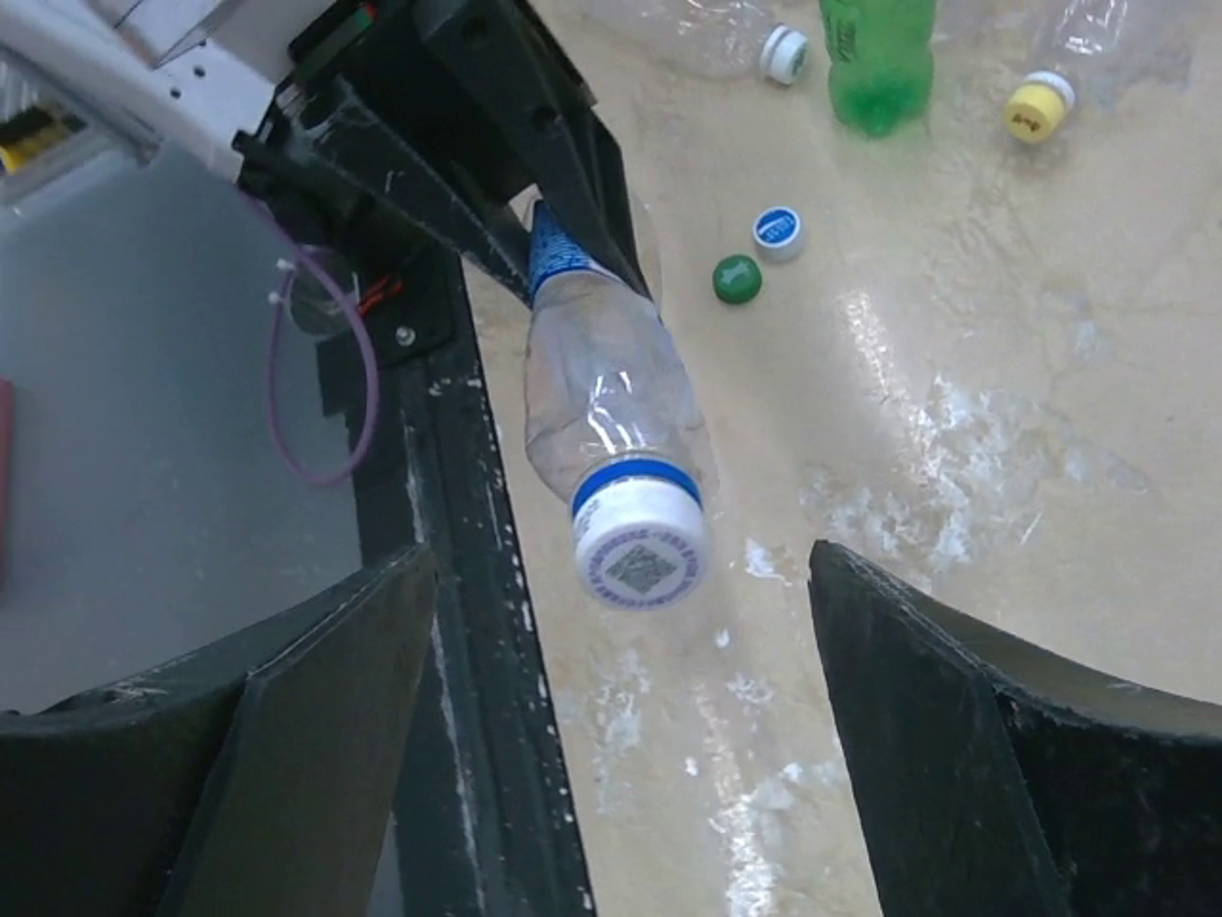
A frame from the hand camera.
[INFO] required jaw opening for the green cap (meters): 0.029
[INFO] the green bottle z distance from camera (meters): 0.431
